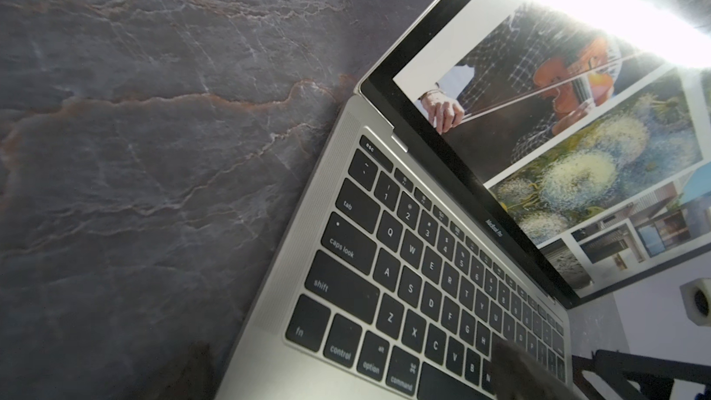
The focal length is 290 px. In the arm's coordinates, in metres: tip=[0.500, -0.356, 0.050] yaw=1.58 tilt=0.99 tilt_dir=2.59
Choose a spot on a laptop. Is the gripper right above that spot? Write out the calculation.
Laptop: pixel (410, 272)
Spot straight below the gripper: (304, 349)
Offset right in the image ≈ 0.066 m
Offset up in the image ≈ 0.030 m
Image right, in the arm's axes = (cos(yaw), sin(yaw)) = (cos(1.58), sin(1.58)) = (-0.009, 1.000)
Image up, in the arm's axes = (-sin(yaw), cos(yaw)) = (-1.000, -0.009)
Move = offset right * image right + offset up * image up = 0.066 * (-0.009, 1.000) + 0.030 * (-1.000, -0.009) = (-0.031, 0.066) m
Goal = tip + move = (0.500, -0.356) + (-0.031, 0.066) = (0.469, -0.290) m
Distance to move = sqrt((-0.031)^2 + 0.066^2) = 0.073 m
Lined up (within 0.02 m)? 0.073 >= 0.02, so no
